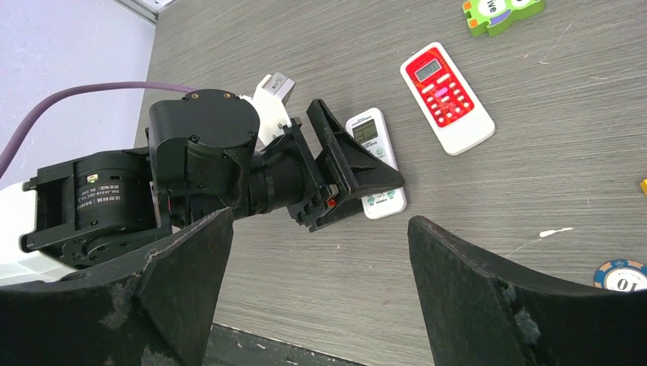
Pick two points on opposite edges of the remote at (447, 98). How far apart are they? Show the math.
Physical span ≈ 5.3 cm
Edge pixels: (424, 114), (467, 85)
Apparent span = √((467 − 424)² + (114 − 85)²) = 52 px
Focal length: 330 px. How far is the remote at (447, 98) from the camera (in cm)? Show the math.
Depth = focal length × physical span / apparent span = 330 × 5.3 / 52 = 33.6 cm
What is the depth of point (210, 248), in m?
0.123
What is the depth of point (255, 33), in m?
0.600
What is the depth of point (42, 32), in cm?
70.5
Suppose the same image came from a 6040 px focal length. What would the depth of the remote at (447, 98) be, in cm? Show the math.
Depth = focal length × physical span / apparent span = 6040 × 5.3 / 52 = 615.6 cm
